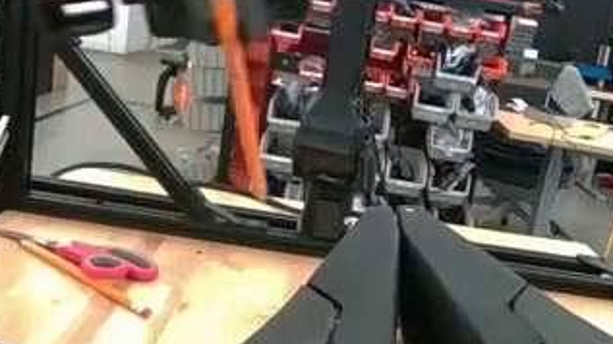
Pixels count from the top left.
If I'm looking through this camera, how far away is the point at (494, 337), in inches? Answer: The depth is 2.4 in.
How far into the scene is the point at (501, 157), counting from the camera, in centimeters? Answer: It's roughly 265.7 cm from the lens.
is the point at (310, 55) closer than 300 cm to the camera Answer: Yes.
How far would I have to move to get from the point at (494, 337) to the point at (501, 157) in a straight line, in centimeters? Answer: Best guess: 272.2 cm.
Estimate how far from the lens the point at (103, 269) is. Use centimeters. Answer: Looks like 59.3 cm.
